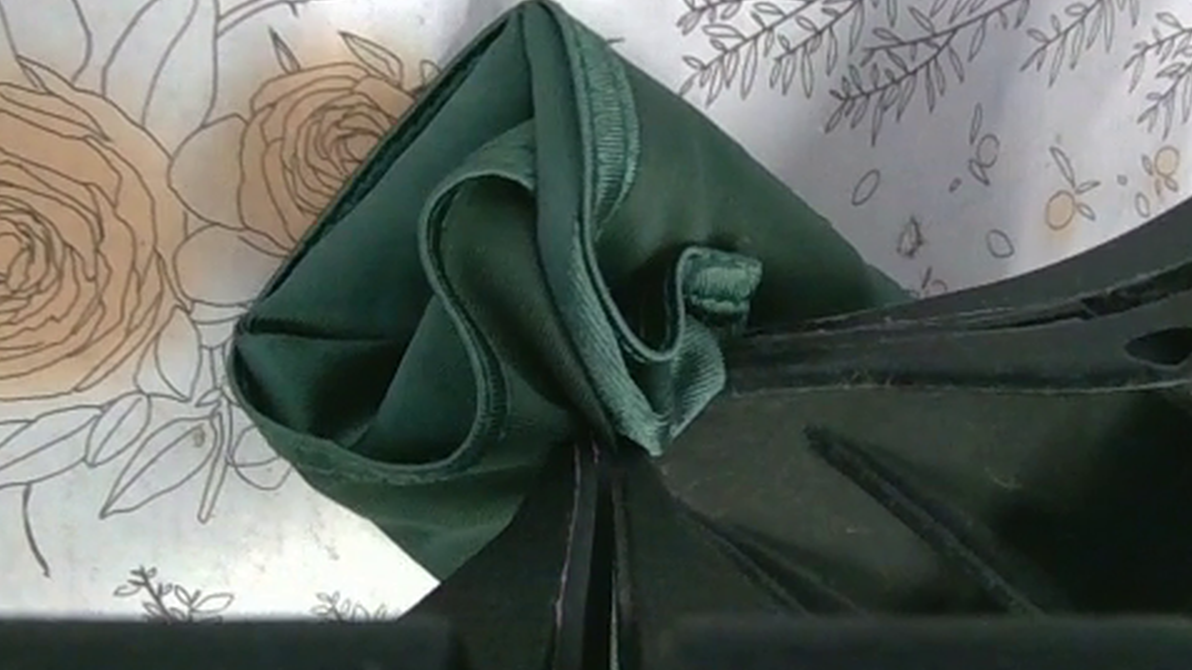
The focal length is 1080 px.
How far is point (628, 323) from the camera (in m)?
0.14
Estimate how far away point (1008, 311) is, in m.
0.15
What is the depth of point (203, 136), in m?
0.13
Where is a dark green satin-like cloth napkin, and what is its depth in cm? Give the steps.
Position in the image: (503, 303)
Edges: (378, 524), (718, 131)
Apparent size = √((718 − 378)² + (524 − 131)²) = 520 px
Actual size ≈ 6.9 cm
Distance = focal length × actual size / apparent size = 1080 × 6.9 / 520 = 14.3 cm
